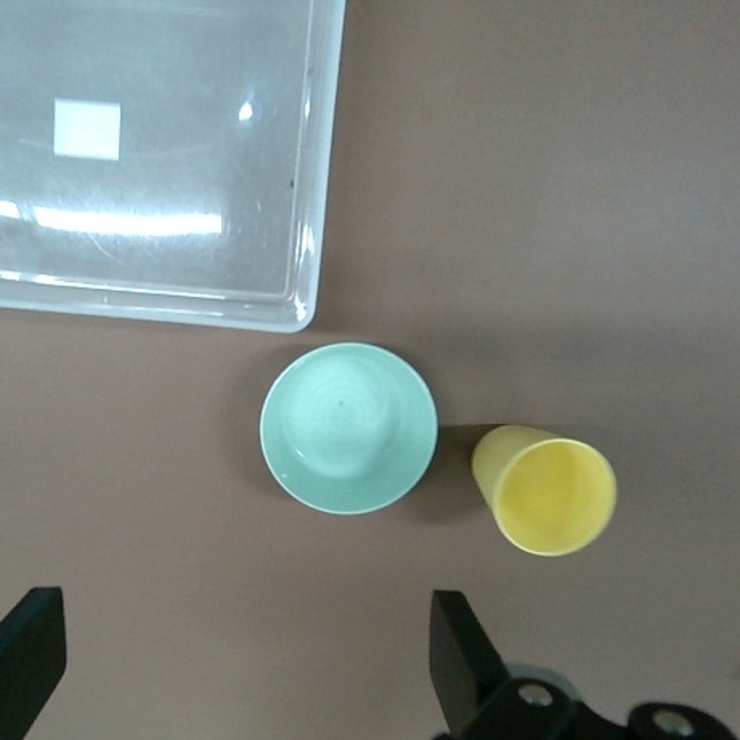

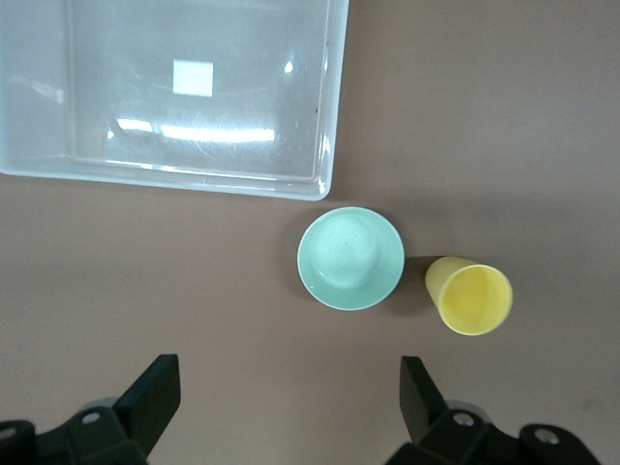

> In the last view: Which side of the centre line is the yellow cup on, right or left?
Right.
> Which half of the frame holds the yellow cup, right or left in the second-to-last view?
Right.
